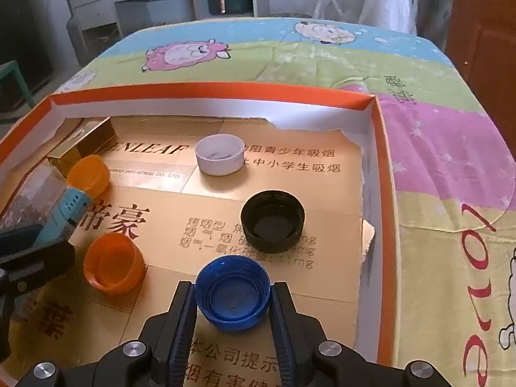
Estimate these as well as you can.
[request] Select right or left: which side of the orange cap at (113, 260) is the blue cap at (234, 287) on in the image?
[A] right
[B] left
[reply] [A]
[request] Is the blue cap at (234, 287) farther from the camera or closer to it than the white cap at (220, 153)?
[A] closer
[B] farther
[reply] [A]
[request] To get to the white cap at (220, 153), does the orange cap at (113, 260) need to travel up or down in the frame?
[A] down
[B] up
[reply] [B]
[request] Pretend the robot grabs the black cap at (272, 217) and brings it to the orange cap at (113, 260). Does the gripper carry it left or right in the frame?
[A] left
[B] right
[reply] [A]
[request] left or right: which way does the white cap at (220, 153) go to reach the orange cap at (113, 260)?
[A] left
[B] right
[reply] [A]
